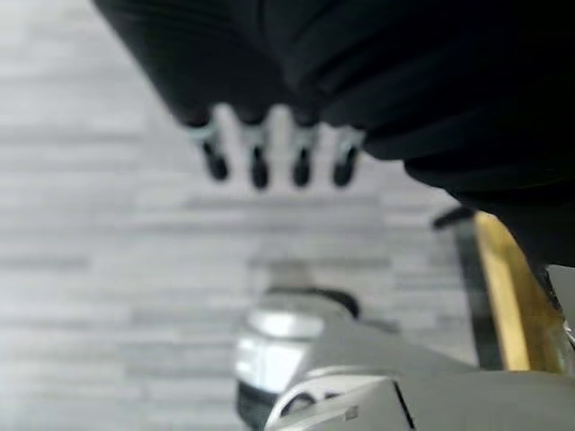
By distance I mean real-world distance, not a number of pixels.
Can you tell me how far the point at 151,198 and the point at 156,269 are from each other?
15.6 centimetres

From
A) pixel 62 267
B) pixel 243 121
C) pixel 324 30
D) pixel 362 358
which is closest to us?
pixel 324 30

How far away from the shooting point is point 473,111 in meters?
0.089

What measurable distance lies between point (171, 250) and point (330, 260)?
327 mm

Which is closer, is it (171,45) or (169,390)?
(171,45)

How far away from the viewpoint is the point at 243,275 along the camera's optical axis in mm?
565

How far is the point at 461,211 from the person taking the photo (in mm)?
503

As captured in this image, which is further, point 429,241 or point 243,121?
point 429,241

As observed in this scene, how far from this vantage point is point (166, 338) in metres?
0.537

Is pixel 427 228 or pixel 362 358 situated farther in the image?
pixel 427 228

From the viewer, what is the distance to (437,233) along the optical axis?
0.591 metres

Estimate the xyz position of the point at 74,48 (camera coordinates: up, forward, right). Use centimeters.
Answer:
(46.8, 71.5, -56.2)

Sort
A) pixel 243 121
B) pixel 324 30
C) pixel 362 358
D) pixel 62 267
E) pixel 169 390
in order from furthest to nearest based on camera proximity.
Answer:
1. pixel 62 267
2. pixel 169 390
3. pixel 362 358
4. pixel 243 121
5. pixel 324 30

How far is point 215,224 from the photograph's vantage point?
23.34 inches

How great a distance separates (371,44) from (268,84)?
39mm

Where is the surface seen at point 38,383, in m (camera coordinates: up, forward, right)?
(-0.283, 0.516, -0.473)

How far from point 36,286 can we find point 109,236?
0.546ft

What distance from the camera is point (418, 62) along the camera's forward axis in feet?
0.270

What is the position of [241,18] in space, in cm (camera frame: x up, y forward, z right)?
(5.5, 7.3, -1.4)

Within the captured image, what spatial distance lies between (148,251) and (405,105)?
594 millimetres

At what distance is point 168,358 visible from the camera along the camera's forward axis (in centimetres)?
52.7

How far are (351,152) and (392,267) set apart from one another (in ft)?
1.539

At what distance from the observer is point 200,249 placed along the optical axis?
0.579 m
